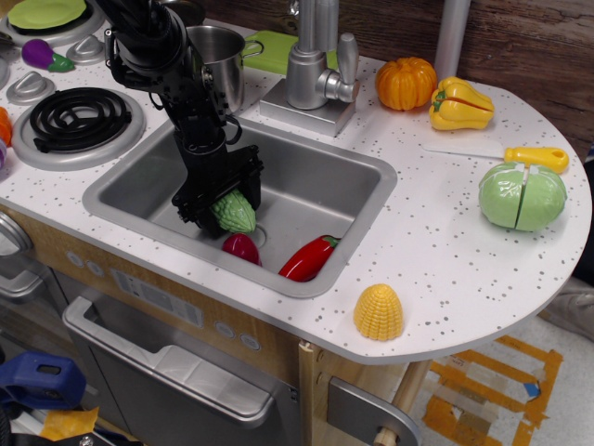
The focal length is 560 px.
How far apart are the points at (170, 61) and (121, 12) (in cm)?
6.0
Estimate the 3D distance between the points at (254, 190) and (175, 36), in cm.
22.1
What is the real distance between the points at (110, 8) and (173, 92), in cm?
11.9
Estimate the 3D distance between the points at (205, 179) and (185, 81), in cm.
13.3
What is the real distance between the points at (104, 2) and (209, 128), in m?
0.184
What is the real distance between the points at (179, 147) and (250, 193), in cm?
9.0
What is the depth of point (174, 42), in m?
0.383
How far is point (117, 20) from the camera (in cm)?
33.8
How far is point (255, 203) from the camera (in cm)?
59.4
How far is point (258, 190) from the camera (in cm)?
58.4
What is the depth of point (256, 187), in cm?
57.9
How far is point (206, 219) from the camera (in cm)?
55.2
